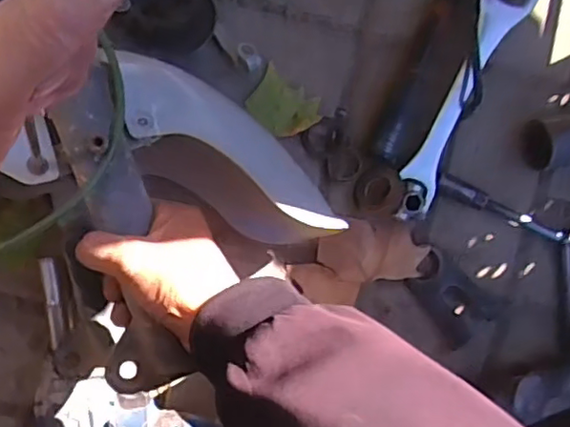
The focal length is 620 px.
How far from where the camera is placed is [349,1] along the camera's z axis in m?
0.556

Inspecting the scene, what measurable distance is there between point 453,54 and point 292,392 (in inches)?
14.87

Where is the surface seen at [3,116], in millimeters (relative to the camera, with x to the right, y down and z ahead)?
(-84, -29, 181)

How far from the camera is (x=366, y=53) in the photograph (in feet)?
1.831

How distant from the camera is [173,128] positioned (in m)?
0.421

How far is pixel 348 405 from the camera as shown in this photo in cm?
26.5

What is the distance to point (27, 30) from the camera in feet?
0.547

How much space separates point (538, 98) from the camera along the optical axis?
586 mm

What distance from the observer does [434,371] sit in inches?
11.08

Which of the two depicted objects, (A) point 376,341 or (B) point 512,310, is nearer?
(A) point 376,341

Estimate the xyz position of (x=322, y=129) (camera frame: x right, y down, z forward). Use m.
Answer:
(0.030, -0.072, 0.557)

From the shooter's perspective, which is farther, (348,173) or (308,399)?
(348,173)

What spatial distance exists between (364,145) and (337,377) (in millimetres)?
307

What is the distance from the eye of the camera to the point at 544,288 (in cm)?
59.2

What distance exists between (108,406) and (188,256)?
0.211 m

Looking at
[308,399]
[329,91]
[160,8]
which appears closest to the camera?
[308,399]

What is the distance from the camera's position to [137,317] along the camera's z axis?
15.14 inches

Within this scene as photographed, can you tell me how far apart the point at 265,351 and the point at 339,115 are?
306mm

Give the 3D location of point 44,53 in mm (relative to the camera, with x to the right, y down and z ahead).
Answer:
(-67, -44, 172)

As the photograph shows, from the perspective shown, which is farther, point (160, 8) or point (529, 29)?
point (529, 29)

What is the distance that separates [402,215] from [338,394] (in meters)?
0.299

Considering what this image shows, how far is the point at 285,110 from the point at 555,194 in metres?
0.258

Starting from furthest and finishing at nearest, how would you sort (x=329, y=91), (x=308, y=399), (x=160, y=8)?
(x=329, y=91) > (x=160, y=8) > (x=308, y=399)
